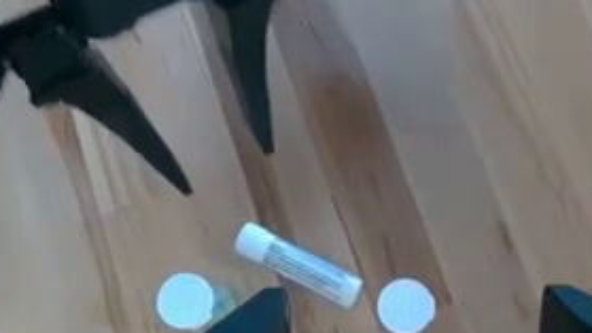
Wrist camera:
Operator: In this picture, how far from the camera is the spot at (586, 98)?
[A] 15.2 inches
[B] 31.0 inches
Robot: [A] 15.2 inches
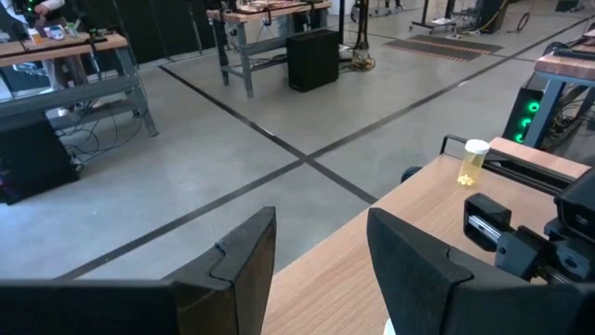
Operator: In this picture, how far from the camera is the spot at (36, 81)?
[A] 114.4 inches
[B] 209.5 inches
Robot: [A] 114.4 inches
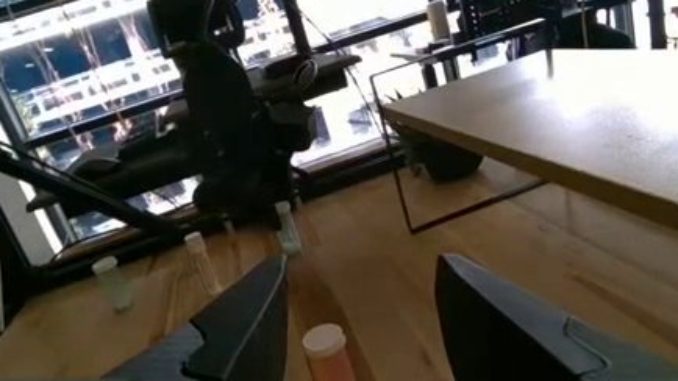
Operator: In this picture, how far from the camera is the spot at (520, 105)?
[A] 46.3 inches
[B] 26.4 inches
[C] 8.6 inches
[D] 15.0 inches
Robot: [D] 15.0 inches
